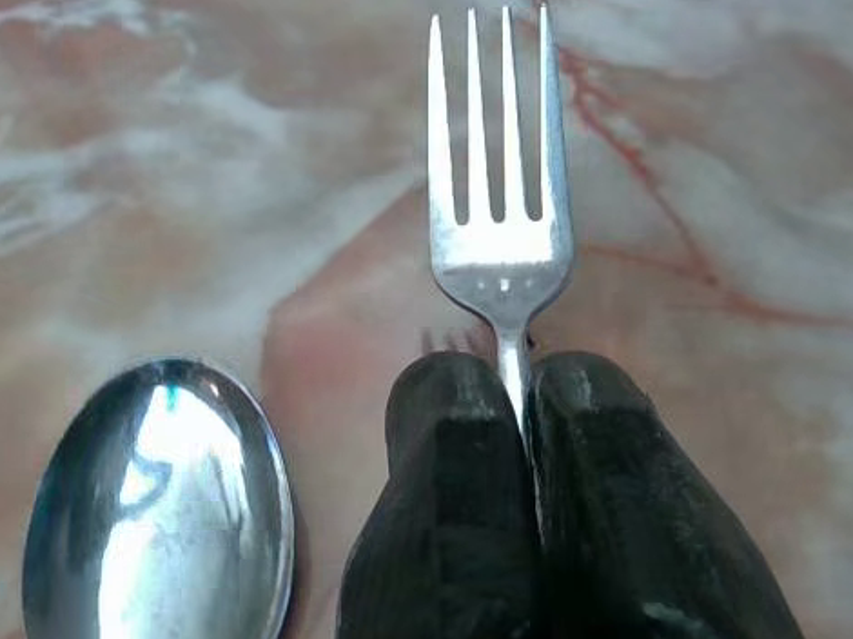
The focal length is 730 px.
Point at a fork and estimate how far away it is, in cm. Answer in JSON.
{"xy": [505, 267], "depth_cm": 13.1}
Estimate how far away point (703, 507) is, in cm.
6.6
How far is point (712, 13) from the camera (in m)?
0.21
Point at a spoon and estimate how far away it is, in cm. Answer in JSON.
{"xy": [156, 561], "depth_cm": 10.6}
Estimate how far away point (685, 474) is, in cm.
7.0
